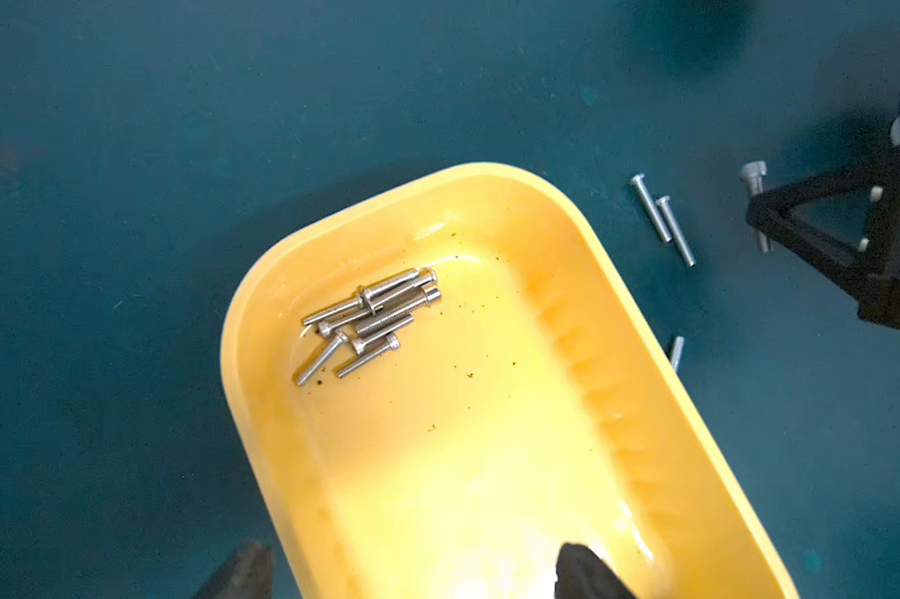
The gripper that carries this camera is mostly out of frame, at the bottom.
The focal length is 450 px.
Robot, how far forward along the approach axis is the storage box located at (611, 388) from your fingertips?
approximately 11.1 centimetres
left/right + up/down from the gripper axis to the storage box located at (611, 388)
9.2 centimetres to the right and 3.3 centimetres down
